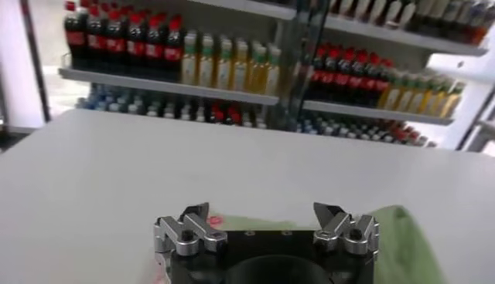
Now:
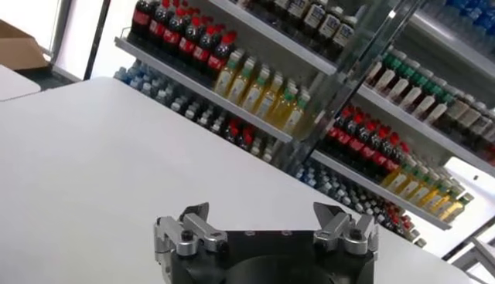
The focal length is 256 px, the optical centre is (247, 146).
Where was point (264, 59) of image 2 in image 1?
[218, 30]
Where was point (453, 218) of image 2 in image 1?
[453, 110]
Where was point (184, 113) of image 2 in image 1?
[162, 116]
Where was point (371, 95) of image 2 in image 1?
[339, 23]
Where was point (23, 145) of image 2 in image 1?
[18, 220]
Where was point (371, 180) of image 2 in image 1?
[367, 107]
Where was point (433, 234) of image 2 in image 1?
[440, 133]
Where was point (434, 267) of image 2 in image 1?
[462, 162]
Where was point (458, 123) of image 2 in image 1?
[429, 18]
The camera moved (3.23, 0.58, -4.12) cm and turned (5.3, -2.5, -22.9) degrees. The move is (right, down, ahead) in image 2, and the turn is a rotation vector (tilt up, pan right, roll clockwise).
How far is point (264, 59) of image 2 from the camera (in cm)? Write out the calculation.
In image 1: (218, 30)
Lens distortion: small
Corrected for the turn = (218, 30) rotated by (-5.3, 2.5, 22.9) degrees = (271, 57)
Parallax in x = 271 − 264 = 7 px, too small to triangulate
Estimated depth ≈ 138.3 cm
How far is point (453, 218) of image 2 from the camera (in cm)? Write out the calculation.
In image 1: (453, 110)
Lens distortion: small
Corrected for the turn = (453, 110) rotated by (-5.3, 2.5, 22.9) degrees = (466, 221)
Parallax in x = 466 − 453 = 13 px
Pixels from centre = 466 − 247 = 219 px
Depth = (focal length × move right − pixels from centre × move ahead) / parallax = (256 × 3.23 − 219 × (-4.12)) / 13 = (826.88 − (-902.28)) / 13 = 1729.16 / 13 = 133.0 cm
